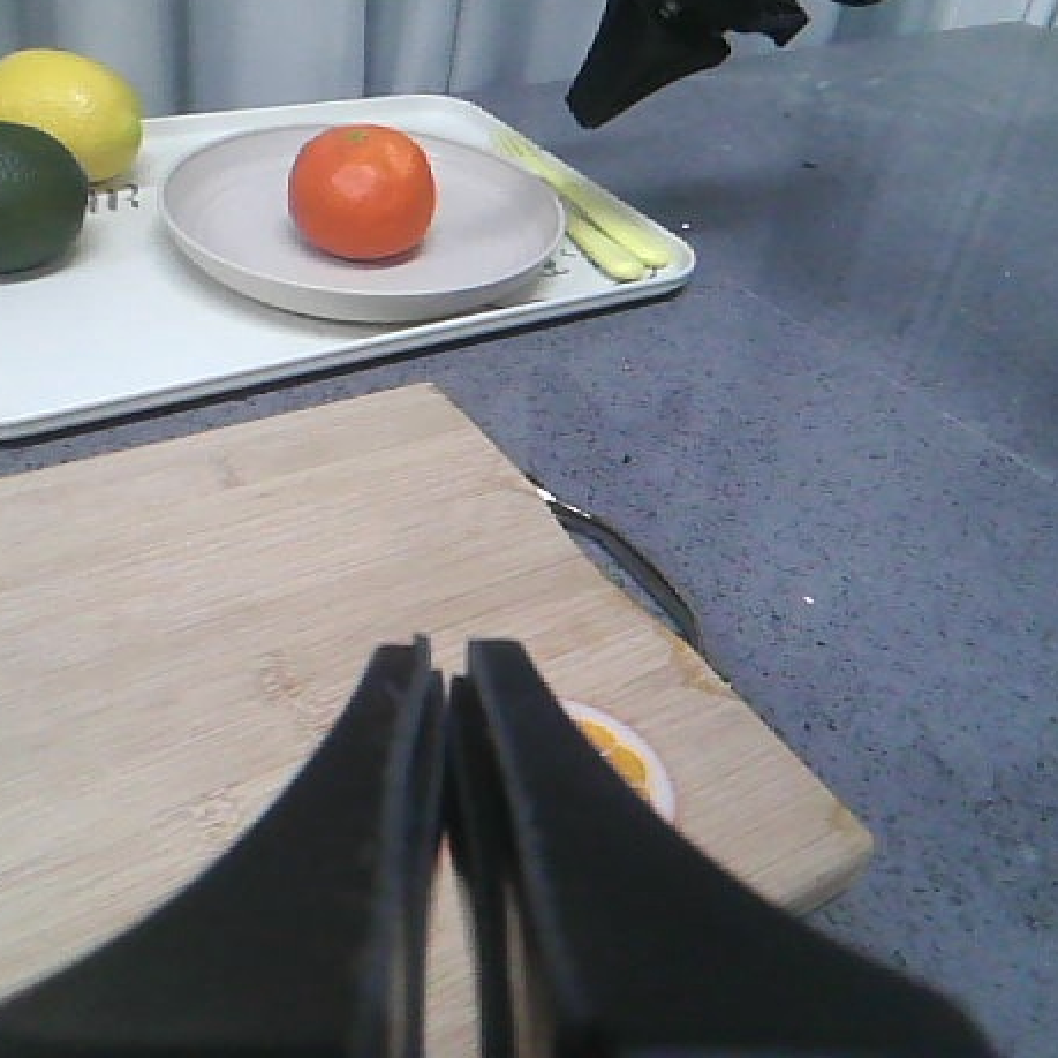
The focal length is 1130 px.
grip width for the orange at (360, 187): 68 mm.
